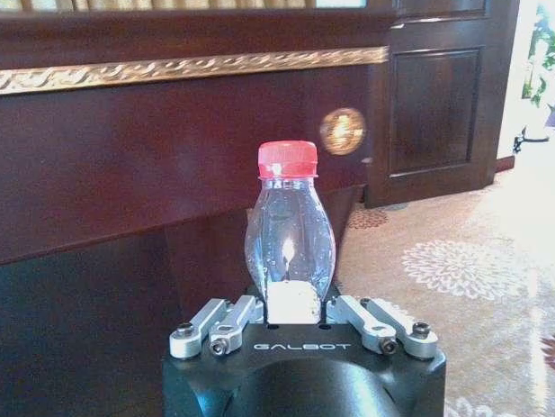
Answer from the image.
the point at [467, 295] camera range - 120.5 centimetres
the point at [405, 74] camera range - 177.4 centimetres
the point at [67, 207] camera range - 24.6 centimetres
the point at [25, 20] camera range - 20.0 centimetres
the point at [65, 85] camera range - 22.1 centimetres
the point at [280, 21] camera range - 26.5 centimetres
